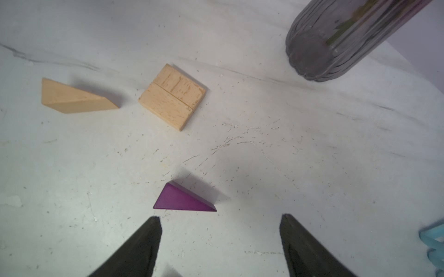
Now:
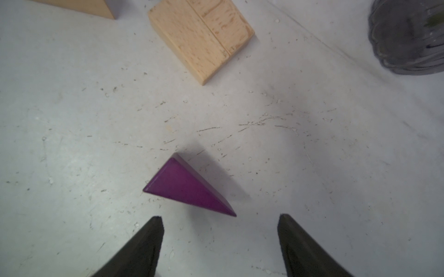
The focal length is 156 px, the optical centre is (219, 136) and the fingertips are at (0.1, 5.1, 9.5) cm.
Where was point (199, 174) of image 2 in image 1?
[190, 190]
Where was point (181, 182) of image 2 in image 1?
[177, 197]
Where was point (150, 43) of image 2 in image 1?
[142, 115]
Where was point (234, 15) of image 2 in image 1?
[190, 84]
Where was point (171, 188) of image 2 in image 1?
[170, 202]
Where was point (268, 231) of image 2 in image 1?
[251, 221]
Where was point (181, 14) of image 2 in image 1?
[157, 94]
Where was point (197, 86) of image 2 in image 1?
[177, 132]
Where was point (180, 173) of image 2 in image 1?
[174, 191]
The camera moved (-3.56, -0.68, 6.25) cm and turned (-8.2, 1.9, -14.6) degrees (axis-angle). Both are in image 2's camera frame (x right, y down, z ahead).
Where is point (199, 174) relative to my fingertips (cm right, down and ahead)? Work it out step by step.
Match in image 1: (190, 190)
Lens distortion: small
Corrected for the turn = (190, 190) rotated by (8.2, -1.9, 14.6) degrees = (176, 157)
Shift in x = 176 - 199 = -23 px
Pixels from centre = 176 - 219 = -43 px
Depth = (focal length · move right - pixels from centre · move ahead) / shift = (156 · (-3.56) - (-43) · 6.25) / (-23) = (-555.36 - (-268.75)) / (-23) = -286.61 / (-23) = 12.5 cm
Right of the camera ≈ -1.6 cm
Down from the camera ≈ 2.8 cm
Offset = (right, down, depth) - fingertips = (-1.6, 2.8, 12.5) - (0.1, 5.1, 9.5) = (-1.7, -2.3, 3.0) cm
Is that point where the fingertips would close? no
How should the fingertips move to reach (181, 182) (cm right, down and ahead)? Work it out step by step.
Match in image 1: (177, 197)
Lens distortion: small, but non-square pixels can throw off triangulation
Depth by eye ≈ 10.1 cm
Right of the camera ≈ -2.4 cm
Down from the camera ≈ 2.8 cm
Offset = (right, down, depth) - fingertips = (-2.4, 2.8, 10.1) - (0.1, 5.1, 9.5) = (-2.5, -2.3, 0.6) cm
Is that point where the fingertips would close? no
